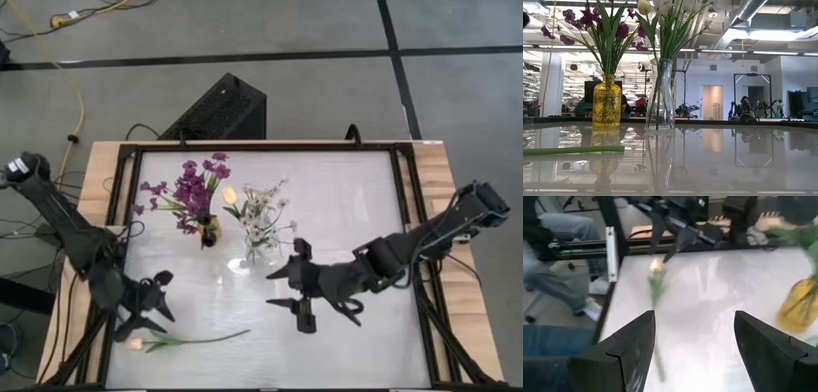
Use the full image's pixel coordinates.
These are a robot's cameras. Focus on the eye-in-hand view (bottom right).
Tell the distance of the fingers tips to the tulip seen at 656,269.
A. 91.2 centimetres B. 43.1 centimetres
B
